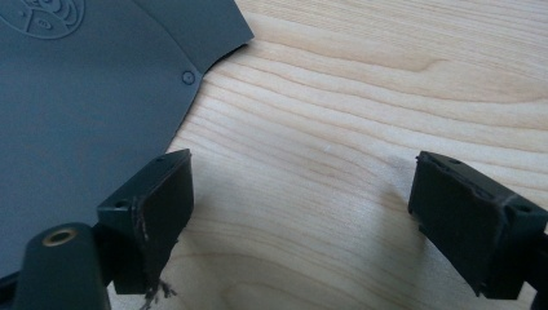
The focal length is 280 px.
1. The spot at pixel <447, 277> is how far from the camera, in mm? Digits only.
96
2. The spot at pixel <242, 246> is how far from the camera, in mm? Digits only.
102
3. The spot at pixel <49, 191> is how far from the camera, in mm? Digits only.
91
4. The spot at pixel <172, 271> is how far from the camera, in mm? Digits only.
100
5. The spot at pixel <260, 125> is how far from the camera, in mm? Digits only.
123
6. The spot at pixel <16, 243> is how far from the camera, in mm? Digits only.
84
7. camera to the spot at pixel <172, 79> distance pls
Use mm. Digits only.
119
